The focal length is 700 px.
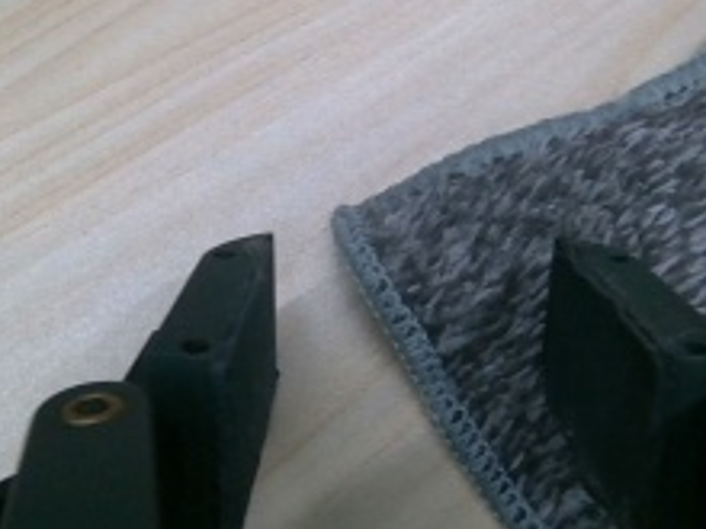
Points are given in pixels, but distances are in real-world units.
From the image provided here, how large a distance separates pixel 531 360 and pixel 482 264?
0.050ft

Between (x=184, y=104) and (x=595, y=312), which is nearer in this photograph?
(x=595, y=312)

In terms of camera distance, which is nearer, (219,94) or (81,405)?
(81,405)

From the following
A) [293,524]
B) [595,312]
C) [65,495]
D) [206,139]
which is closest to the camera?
[65,495]

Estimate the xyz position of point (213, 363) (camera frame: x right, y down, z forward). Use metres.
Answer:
(-0.014, 0.010, 0.069)

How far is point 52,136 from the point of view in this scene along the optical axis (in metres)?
0.125

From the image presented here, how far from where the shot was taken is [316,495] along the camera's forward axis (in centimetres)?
10.4

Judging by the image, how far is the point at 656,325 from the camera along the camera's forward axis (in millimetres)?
72

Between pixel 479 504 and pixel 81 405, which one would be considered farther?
pixel 479 504

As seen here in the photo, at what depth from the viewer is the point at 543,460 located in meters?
0.098

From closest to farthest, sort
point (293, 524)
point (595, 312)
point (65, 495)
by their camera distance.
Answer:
point (65, 495) → point (595, 312) → point (293, 524)

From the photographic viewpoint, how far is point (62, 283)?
0.378 ft

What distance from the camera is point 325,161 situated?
12.3 centimetres

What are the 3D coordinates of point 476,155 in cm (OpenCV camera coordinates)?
(2.1, -1.9, 12.0)

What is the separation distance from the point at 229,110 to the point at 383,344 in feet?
0.168

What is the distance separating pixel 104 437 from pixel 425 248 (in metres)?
0.064

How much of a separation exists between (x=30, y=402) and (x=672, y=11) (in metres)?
0.136

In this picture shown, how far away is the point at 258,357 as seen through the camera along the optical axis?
0.085 meters

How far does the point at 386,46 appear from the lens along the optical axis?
13.1cm

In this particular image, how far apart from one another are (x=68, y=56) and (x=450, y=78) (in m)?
0.072

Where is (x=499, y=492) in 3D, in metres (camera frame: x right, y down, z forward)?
(0.022, 0.034, 0.103)

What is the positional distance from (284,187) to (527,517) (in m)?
0.066

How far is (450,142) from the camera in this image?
4.89 inches
